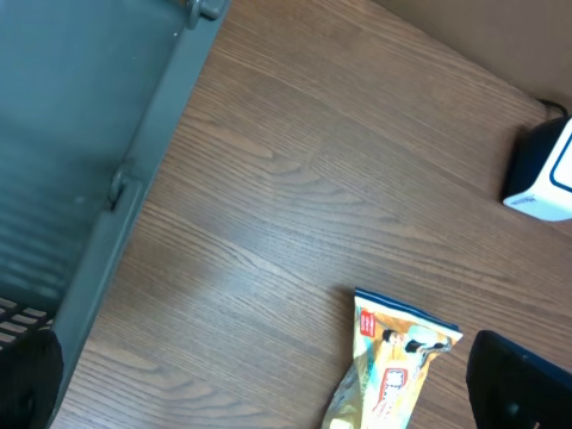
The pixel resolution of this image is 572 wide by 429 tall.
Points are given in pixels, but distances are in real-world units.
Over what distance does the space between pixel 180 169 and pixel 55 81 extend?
6.75 inches

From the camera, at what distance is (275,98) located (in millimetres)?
490

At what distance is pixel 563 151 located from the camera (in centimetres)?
49.1

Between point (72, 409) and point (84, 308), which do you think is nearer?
point (84, 308)

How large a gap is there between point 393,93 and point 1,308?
0.524 meters

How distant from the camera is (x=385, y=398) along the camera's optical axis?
1.527ft

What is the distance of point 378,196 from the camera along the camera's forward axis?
0.513m

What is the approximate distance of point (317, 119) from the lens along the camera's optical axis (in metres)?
0.501

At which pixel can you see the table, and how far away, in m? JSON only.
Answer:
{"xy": [221, 227], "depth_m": 0.461}

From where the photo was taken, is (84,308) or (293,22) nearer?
(84,308)

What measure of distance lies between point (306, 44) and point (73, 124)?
12.00 inches

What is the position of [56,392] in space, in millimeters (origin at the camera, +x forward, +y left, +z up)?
(90, 56, -44)

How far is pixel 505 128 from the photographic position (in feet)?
1.859

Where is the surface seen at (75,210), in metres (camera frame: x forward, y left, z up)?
(0.416, 0.236, 0.005)

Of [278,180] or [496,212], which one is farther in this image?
[496,212]

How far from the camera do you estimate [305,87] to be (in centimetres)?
50.1

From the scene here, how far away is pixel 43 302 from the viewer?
402 millimetres

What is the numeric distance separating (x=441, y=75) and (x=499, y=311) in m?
0.332
